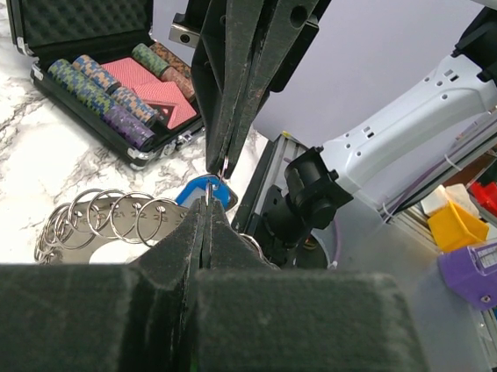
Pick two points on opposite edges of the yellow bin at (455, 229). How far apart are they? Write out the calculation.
Real span ~ 11.3 cm
Opposite edges: (437, 245), (472, 216)
Span in the image = sqrt((472 - 437)**2 + (245 - 216)**2) = 45 px
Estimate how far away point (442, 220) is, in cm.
83.7
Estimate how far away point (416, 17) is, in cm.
59.0
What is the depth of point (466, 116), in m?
0.373
